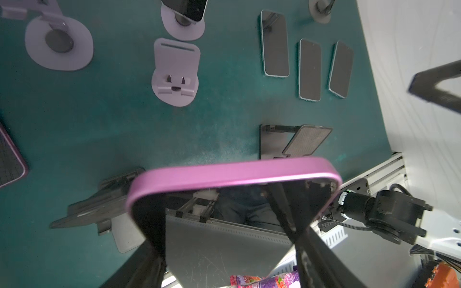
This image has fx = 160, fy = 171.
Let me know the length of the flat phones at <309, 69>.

Probably 14.9 cm.

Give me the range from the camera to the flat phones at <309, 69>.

Maybe 41.6 cm.

